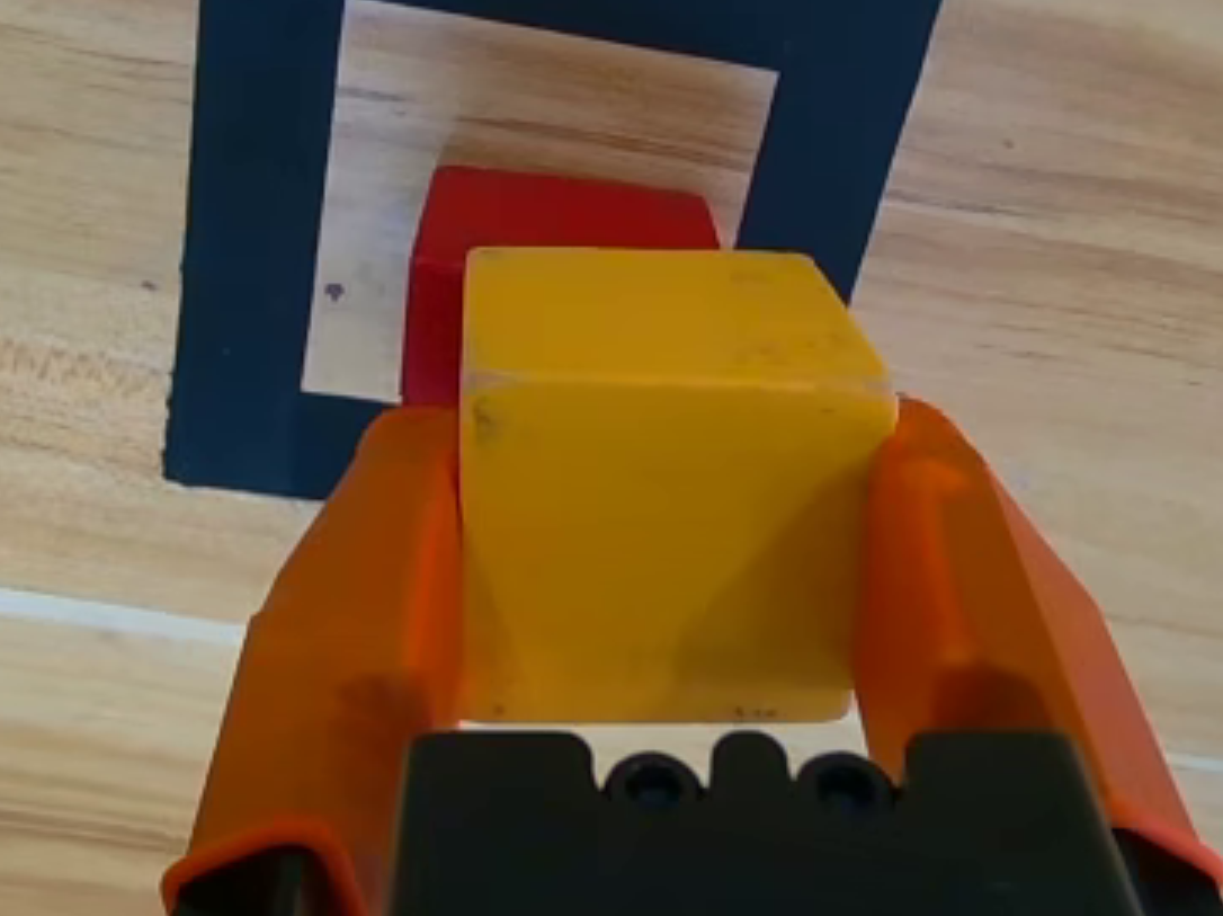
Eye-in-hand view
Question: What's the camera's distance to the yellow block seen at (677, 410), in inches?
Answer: I'd estimate 4.9 inches.

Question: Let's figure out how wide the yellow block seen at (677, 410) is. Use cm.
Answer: 3.9 centimeters

